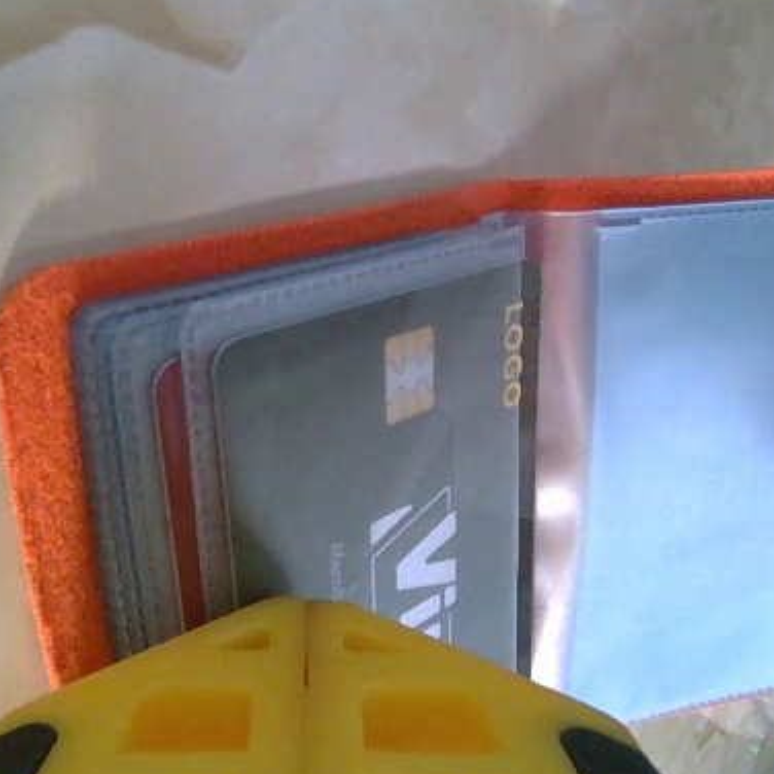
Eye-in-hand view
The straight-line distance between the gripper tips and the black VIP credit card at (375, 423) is 0.027 m.
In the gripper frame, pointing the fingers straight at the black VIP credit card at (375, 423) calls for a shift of 0.008 m to the right and 0.022 m up.
